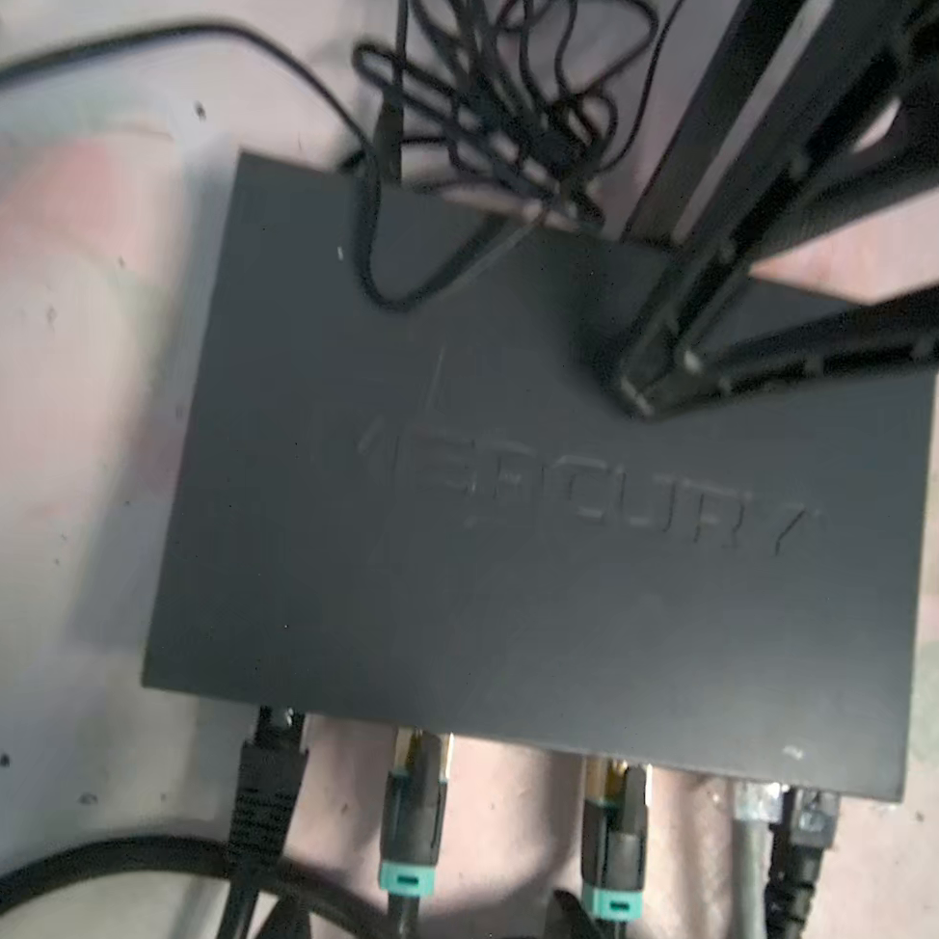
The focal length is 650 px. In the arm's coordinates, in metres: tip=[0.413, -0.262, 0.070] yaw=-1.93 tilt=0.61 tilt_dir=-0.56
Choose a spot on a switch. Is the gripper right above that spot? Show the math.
Switch: pixel (523, 537)
Spot straight below the gripper: (393, 833)
Error right in the picture: about 0.026 m
Error up in the picture: about 0.055 m
Picture right, in the arm's axes = (cos(yaw), sin(yaw)) = (cos(-1.93), sin(-1.93)) = (-0.352, -0.936)
Picture up, in the arm's axes = (-sin(yaw), cos(yaw)) = (0.936, -0.352)
Move = error right * picture right + error up * picture up = 0.026 * (-0.352, -0.936) + 0.055 * (0.936, -0.352) = (0.042, -0.044) m
Target = tip + move = (0.413, -0.262) + (0.042, -0.044) = (0.455, -0.306) m
Distance to move = sqrt(0.042^2 + (-0.044)^2) = 0.061 m
Lined up (within 0.02 m)? 0.061 >= 0.02, so no
